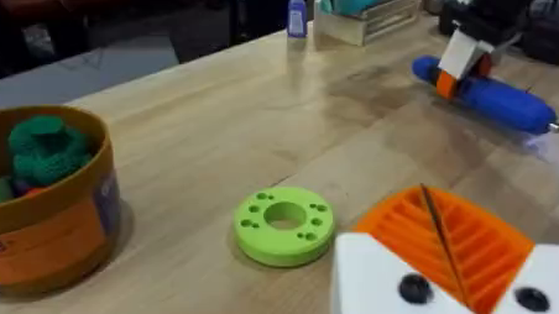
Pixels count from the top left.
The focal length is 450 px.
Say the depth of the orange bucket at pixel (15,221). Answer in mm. Around 303 millimeters.
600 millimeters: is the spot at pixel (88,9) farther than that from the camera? yes
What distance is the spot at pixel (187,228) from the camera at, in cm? Roughly 41.7 centimeters from the viewpoint.
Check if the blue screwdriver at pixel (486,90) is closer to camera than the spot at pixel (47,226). no
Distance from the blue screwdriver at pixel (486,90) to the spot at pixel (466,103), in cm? ~3.0 centimeters
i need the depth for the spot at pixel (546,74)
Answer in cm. That's 68.6 centimeters.
